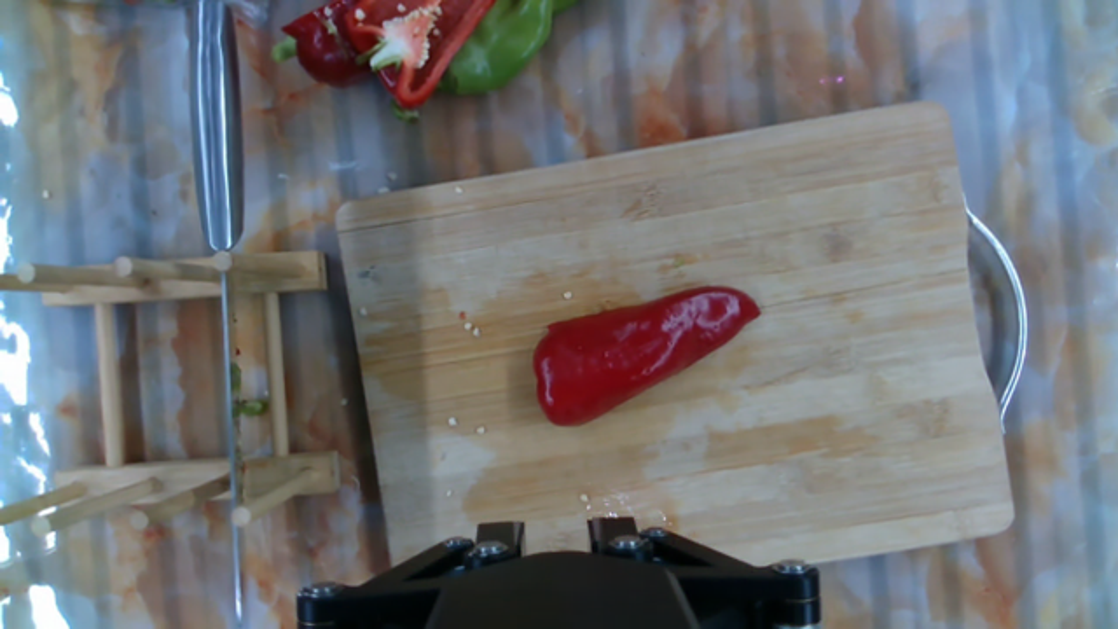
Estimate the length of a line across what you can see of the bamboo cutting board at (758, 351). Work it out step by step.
Physical size ≈ 33.3 cm
Opposite edges: (369, 415), (974, 316)
Size in the image = sqrt((974 - 369)^2 + (415 - 316)^2) = 613 px
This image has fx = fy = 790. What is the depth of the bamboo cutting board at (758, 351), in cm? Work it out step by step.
Depth = focal length * physical size / size in the image = 790 * 33.3 / 613 = 42.9 cm
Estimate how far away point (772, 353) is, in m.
0.429
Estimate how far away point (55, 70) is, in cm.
46.1
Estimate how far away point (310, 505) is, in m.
0.456
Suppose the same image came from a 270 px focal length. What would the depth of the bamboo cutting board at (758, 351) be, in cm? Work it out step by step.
Depth = focal length * physical size / size in the image = 270 * 33.3 / 613 = 14.7 cm
